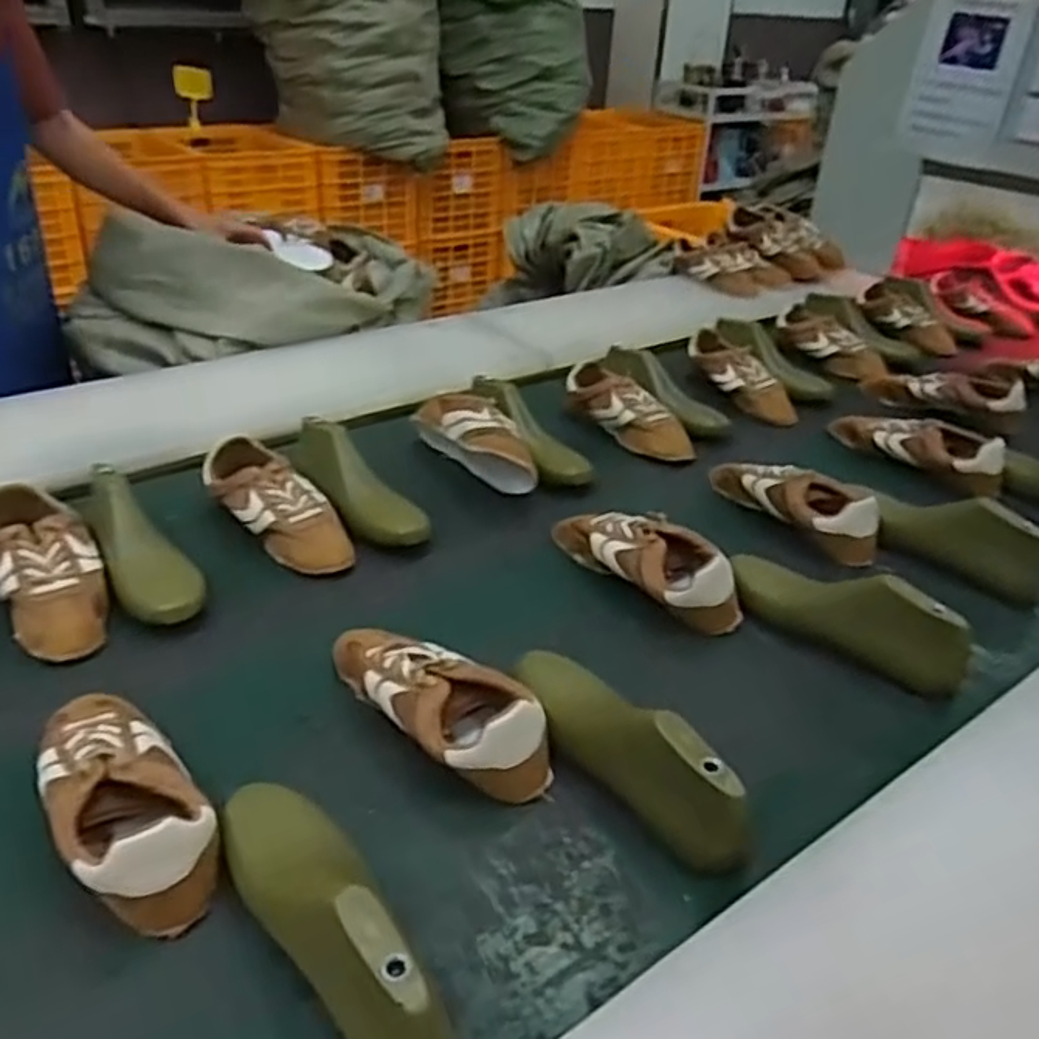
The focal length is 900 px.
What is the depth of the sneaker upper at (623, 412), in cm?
132.2
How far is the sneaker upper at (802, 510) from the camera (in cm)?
111.9
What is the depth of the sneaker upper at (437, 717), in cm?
77.0
